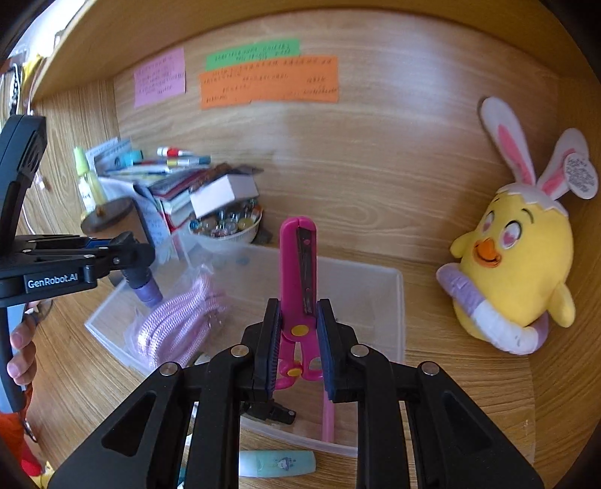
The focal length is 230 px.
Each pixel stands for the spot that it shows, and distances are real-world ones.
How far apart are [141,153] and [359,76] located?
427 millimetres

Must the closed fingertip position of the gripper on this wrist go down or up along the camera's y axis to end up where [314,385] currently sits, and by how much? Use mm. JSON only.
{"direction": "down", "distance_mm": 87}

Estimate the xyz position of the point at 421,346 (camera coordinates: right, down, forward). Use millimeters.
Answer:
(137, 106, 212)

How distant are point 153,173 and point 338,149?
0.251 metres

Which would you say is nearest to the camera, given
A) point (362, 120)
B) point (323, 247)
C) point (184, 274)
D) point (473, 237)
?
point (473, 237)

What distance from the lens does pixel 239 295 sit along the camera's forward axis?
0.272 m

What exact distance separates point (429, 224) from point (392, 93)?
183 millimetres

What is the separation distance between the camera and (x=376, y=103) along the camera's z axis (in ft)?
0.741

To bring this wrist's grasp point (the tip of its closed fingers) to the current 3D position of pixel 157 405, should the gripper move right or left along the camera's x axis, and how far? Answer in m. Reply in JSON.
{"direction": "left", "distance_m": 0.040}

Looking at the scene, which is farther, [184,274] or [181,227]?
[181,227]

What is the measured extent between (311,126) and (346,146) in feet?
0.169

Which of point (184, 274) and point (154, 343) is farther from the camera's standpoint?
point (184, 274)

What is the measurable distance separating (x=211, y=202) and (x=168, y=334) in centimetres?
18.8

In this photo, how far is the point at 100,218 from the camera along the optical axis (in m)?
0.223

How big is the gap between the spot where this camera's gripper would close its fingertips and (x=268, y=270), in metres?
0.124

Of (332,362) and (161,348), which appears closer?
(332,362)

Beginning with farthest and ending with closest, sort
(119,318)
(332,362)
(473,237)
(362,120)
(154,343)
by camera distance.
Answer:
(362,120) > (473,237) > (119,318) > (154,343) > (332,362)

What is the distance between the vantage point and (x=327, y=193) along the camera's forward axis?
1.041 feet

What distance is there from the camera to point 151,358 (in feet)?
0.470

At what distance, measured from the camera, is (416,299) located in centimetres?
26.6

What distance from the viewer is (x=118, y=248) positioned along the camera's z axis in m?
0.133

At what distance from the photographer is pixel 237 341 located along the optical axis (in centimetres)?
22.6

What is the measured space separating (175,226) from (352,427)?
13.06 inches

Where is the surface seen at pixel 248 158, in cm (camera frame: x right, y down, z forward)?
(-7.2, -13.5, 32.5)

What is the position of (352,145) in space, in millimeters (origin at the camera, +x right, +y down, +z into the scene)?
(71, -132, 268)

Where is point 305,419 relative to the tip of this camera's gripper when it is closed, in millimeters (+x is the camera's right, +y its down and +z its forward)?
(7, 110, 32)

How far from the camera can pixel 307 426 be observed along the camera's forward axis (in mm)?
155
